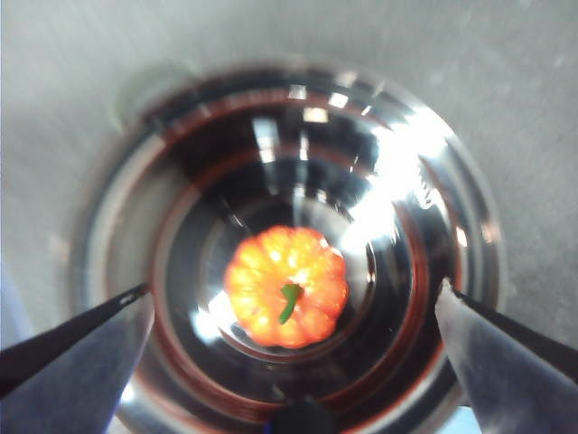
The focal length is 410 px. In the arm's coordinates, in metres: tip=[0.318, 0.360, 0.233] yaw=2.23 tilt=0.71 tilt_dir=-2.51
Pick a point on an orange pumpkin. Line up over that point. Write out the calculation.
Orange pumpkin: pixel (286, 286)
Spot straight below the gripper: (288, 322)
Gap right in the image ≈ -0.002 m
Gap up in the image ≈ 0.020 m
Image right, in the arm's axes = (cos(yaw), sin(yaw)) = (cos(2.23), sin(2.23)) = (-0.612, 0.790)
Image up, in the arm's axes = (-sin(yaw), cos(yaw)) = (-0.790, -0.612)
Move = gap right · image right + gap up · image up = -0.002 · (-0.612, 0.790) + 0.020 · (-0.790, -0.612) = (-0.015, -0.014) m
Goal = tip + move = (0.318, 0.360) + (-0.015, -0.014) = (0.303, 0.346) m
Length of the move = √((-0.015)² + (-0.014)²) = 0.021 m
Lined up already (within 0.02 m)? 0.021 ≥ 0.02, so no
